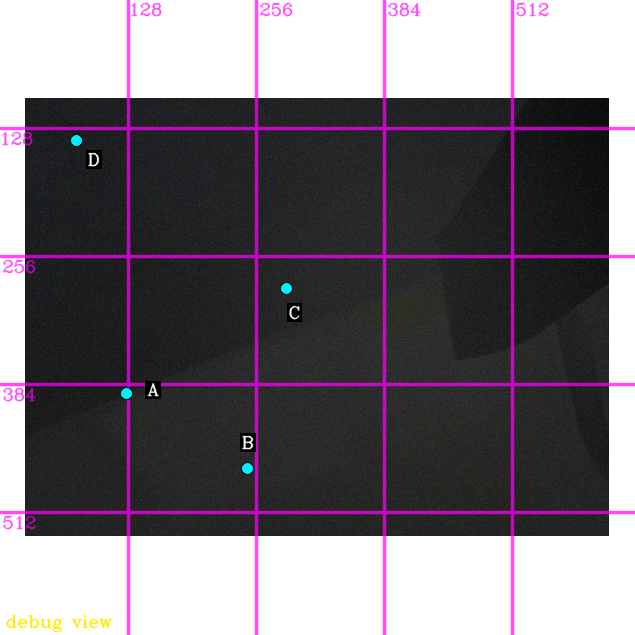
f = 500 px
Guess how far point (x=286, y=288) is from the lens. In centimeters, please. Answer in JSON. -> {"result_cm": 13.5}
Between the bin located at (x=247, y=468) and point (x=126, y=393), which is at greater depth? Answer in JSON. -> {"result": "bin located at (x=247, y=468)"}
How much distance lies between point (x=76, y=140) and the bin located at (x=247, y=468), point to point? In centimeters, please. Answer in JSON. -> {"result_cm": 21.5}
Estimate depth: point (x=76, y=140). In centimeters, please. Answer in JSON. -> {"result_cm": 21.8}
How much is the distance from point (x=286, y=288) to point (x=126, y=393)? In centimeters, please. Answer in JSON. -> {"result_cm": 5.0}
